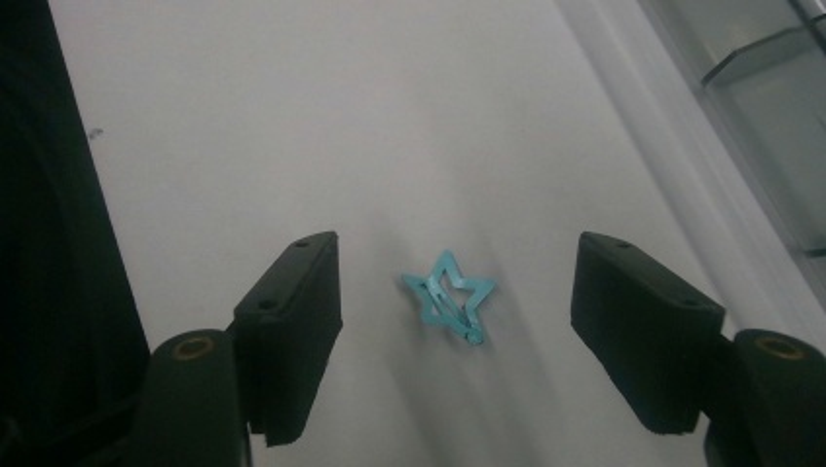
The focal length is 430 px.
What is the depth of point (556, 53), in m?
0.147
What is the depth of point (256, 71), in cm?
15.0
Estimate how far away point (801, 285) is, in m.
0.129
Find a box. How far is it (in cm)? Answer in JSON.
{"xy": [770, 59], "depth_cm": 14.2}
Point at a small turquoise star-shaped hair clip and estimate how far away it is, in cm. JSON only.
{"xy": [449, 308], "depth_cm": 13.0}
